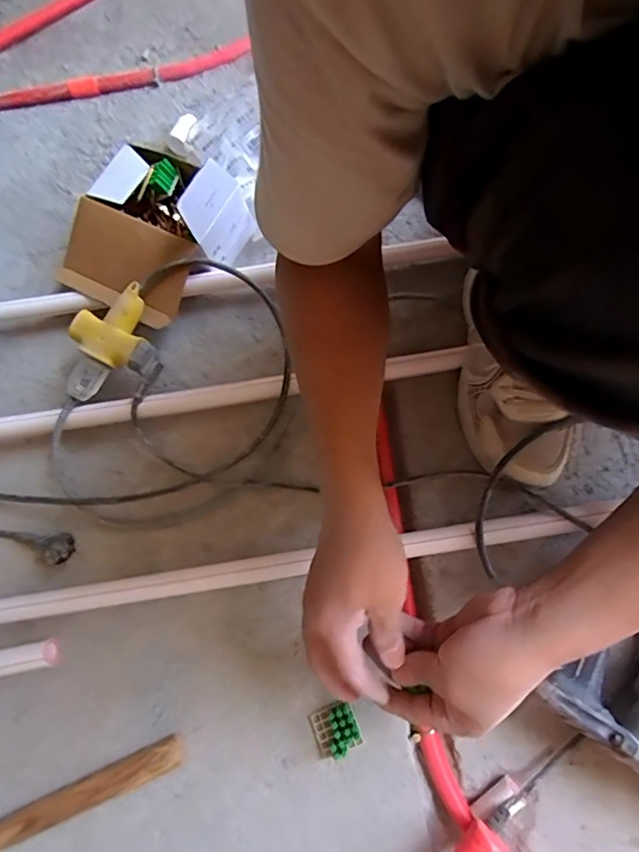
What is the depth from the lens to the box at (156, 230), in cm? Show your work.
Edges: (217, 163), (141, 322)
Real size across the view ≈ 22.2 cm
Size in pixels = √((217 - 141)² + (322 - 163)²) = 176 px
Focal length ≈ 510 px
Depth = focal length · real size / size in pixels = 510 · 22.2 / 176 = 64.3 cm
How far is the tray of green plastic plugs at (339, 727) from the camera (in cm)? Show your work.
Edges: (325, 706), (345, 757)
Real size across the view ≈ 5.3 cm
Size in pixels = √((345 - 325)² + (757 - 706)²) = 55 px
Depth = focal length · real size / size in pixels = 510 · 5.3 / 55 = 49.1 cm
